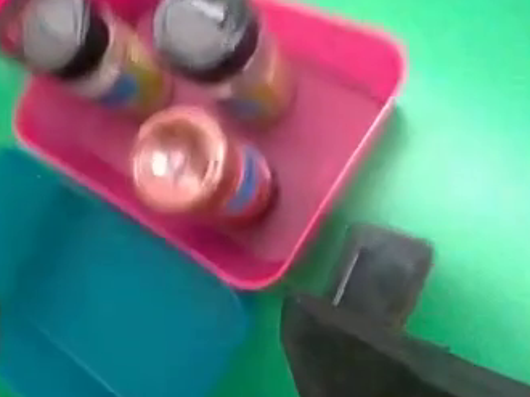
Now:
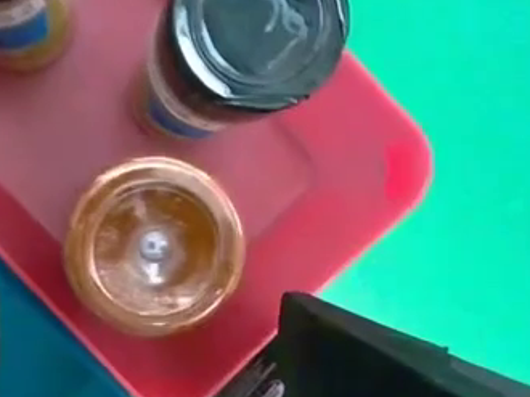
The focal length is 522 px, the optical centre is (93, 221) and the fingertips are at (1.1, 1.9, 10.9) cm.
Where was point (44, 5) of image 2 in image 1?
[118, 67]
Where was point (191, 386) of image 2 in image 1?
[271, 264]
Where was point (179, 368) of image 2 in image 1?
[263, 256]
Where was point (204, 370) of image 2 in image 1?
[280, 250]
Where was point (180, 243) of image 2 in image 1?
[181, 151]
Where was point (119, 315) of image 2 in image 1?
[165, 207]
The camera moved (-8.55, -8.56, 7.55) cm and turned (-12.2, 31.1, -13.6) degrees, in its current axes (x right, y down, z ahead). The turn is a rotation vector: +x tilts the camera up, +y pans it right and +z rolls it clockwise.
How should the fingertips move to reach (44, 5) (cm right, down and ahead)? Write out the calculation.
Match in image 1: (118, 67)
Lens distortion: small
Without the rotation = (118, 67) rotated by (12.2, -31.1, 13.6) degrees = (-137, -119)
Disparity in x = -137 - 44 = -181 px
Pixels from centre = -137 - 93 = -230 px
Depth = (focal length · move right - pixels from centre · move ahead) / disparity = (522 · (-8.55) - (-230) · 7.55) / (-181) = (-4463.1 - (-1736.5)) / (-181) = -2726.6 / (-181) = 15.1 cm
Right of the camera = (x - centre x) · depth / focal length = (44 - 93) · 15.1 / 522 = -1.4 cm
Down from the camera = (y - centre y) · depth / focal length = (5 - 221) · 15.1 / 522 = -6.2 cm
From the fingertips = (right, down, depth) - fingertips = (-1.4, -6.2, 15.1) - (1.1, 1.9, 10.9) = (-2.5, -8.1, 4.2) cm
If I closed now, would that point be between the fingertips? no
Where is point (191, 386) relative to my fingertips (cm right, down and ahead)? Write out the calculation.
Match in image 1: (271, 264)
Lens distortion: small
Without the rotation = (271, 264) rotated by (12.2, -31.1, 13.6) degrees = (-20, 157)
Disparity in y = 157 - 386 = -229 px
Pixels from centre = 157 - 221 = -64 px
Depth = (focal length · move down - pixels from centre · move ahead) / disparity = (522 · (-8.56) - (-64) · 7.55) / (-229) = (-4468.32 - (-483.2)) / (-229) = -3985.12 / (-229) = 17.4 cm
Right of the camera = (x - centre x) · depth / focal length = (191 - 93) · 17.4 / 522 = 3.3 cm
Down from the camera = (y - centre y) · depth / focal length = (386 - 221) · 17.4 / 522 = 5.5 cm
From the fingertips = (right, down, depth) - fingertips = (3.3, 5.5, 17.4) - (1.1, 1.9, 10.9) = (2.2, 3.6, 6.5) cm
If I closed now, would that point be between the fingertips? no
